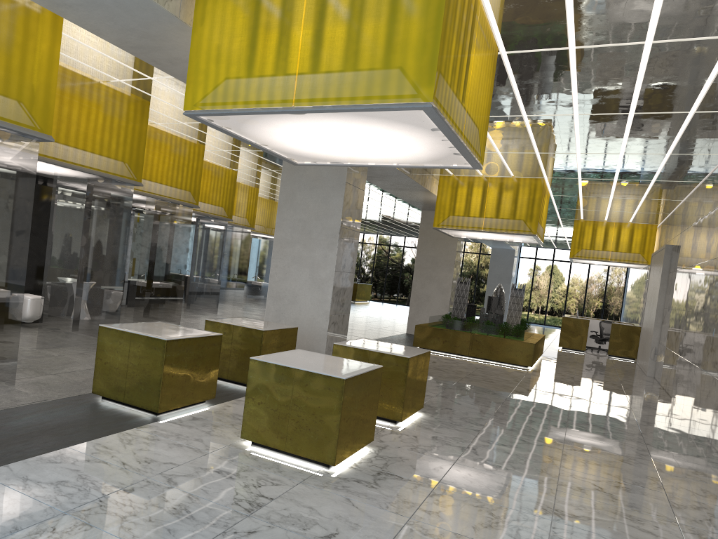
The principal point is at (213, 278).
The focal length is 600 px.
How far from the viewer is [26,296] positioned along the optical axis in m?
15.1

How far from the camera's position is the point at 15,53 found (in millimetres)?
8559

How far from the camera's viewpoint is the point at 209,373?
9461 millimetres

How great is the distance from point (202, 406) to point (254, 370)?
2152mm

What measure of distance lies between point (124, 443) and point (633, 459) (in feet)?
26.1

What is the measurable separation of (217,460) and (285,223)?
26.3 ft

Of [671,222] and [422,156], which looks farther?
[671,222]

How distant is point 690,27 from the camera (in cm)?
744

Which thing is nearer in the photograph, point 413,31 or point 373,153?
point 413,31

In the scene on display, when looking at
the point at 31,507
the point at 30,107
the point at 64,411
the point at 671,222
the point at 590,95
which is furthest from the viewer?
the point at 671,222

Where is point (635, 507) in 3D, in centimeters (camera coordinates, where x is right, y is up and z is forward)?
(502, -273, 713)

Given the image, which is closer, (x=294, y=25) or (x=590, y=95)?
(x=294, y=25)

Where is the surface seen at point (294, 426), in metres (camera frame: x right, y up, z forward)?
(0.99, -1.81, 7.32)

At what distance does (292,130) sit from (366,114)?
4.68ft

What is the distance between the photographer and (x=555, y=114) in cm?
1164

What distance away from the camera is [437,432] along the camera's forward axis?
957 centimetres

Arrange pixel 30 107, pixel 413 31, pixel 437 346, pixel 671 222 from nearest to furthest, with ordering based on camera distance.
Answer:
pixel 413 31
pixel 30 107
pixel 437 346
pixel 671 222

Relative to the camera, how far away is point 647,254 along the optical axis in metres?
25.7

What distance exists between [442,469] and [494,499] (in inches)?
35.3

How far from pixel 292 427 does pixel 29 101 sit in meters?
5.97

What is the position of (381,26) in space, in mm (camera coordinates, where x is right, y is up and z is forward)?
(1773, 2643, 6274)

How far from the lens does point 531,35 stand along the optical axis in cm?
821

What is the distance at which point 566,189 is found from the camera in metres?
19.7
